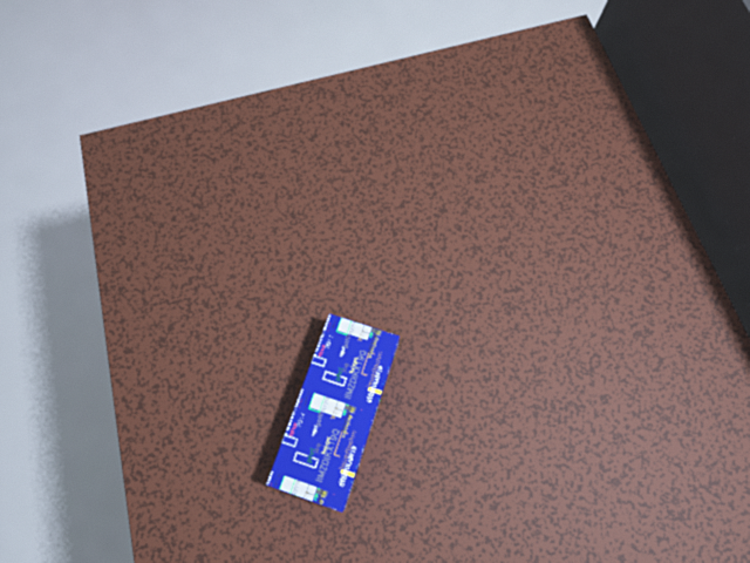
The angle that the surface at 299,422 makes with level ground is 0 deg.
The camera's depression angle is 72 deg.
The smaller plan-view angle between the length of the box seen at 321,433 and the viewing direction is 20 deg.
